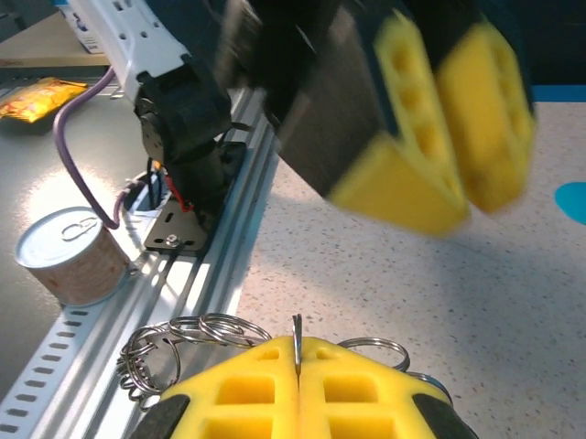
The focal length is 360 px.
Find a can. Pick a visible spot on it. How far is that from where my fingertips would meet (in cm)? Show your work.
Where the fingertips would meet: pixel (299, 356), depth ≈ 9.3 cm
Can: pixel (68, 249), depth ≈ 30.8 cm
Ahead = object depth − fingertip depth = 30.8 − 9.3 = 21.5 cm
Right of the fingertips ≈ -19.7 cm
Down from the fingertips ≈ -1.2 cm
Straight-line distance = √(ahead² + right² + down²) = √(21.5² + (-19.7)² + (-1.2)²) = 29.2 cm
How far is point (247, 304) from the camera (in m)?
0.332
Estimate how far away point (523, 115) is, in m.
0.127
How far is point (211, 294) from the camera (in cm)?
34.7
